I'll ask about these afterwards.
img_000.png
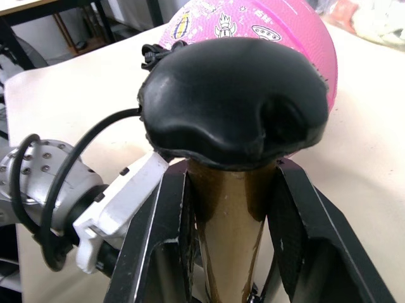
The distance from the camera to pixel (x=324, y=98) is 2.4 inches.
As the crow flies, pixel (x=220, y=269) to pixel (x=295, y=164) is 2.1 inches.
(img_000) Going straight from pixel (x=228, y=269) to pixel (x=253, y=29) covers 5.7 inches.
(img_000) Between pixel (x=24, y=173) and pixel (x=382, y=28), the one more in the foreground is pixel (x=24, y=173).
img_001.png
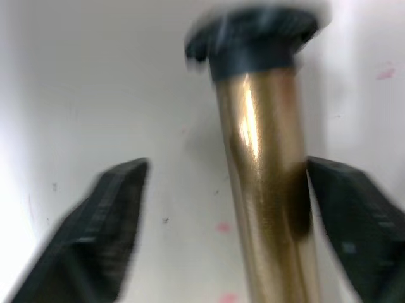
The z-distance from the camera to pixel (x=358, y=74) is 4.4 inches.
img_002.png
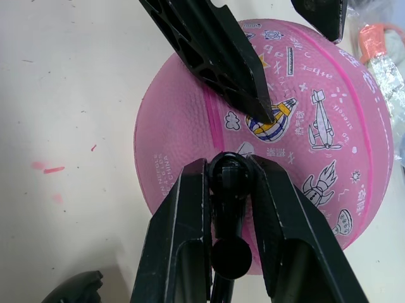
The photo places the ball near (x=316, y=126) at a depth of 4.4 inches.
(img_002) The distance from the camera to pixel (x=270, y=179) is 3.1 inches.
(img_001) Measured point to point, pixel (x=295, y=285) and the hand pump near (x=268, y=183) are 1.6 inches apart.
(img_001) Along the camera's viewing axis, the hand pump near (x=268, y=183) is 3.3 inches out.
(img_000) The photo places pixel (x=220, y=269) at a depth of 3.9 inches.
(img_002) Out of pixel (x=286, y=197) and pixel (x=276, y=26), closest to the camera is pixel (x=286, y=197).
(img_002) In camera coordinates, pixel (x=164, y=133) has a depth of 5.1 inches.
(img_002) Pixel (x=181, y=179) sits 3.2 inches from the camera.
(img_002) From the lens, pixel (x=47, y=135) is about 7.9 inches away.
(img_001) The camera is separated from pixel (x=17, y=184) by 4.4 inches.
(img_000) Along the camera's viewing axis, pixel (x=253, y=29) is 6.4 inches out.
